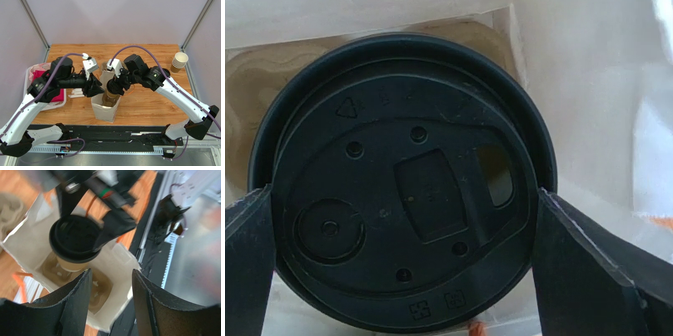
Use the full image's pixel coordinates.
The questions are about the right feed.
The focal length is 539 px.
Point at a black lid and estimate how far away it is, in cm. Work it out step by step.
Position in the image: (407, 186)
Endpoints: (352, 325), (445, 41)
Size in pixels = sqrt((445 - 352)^2 + (325 - 41)^2) = 299 px
True size ≈ 8.1 cm
Depth = focal length * true size / size in pixels = 539 * 8.1 / 299 = 14.6 cm
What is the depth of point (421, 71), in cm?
13.9
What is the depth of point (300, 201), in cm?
14.2
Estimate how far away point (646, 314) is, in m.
0.074
